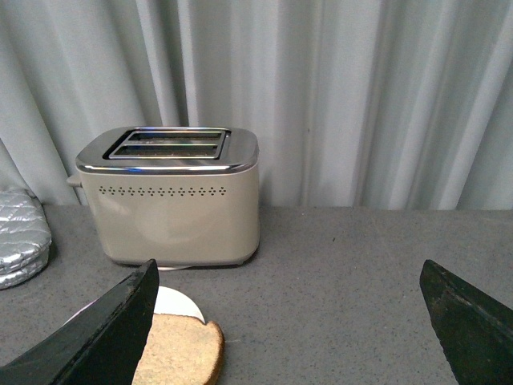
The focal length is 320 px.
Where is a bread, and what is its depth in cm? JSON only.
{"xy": [184, 349], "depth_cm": 35.0}
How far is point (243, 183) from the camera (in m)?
0.423
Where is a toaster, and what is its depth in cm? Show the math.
Pixel: (171, 192)
Endpoints: (86, 196), (258, 196)
Span in pixels = 258 - 86 = 172 px
Actual span ≈ 23.5 cm
Depth = focal length * actual span / span in pixels = 320 * 23.5 / 172 = 43.7 cm
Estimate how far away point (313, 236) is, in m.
0.571
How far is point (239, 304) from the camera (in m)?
0.440
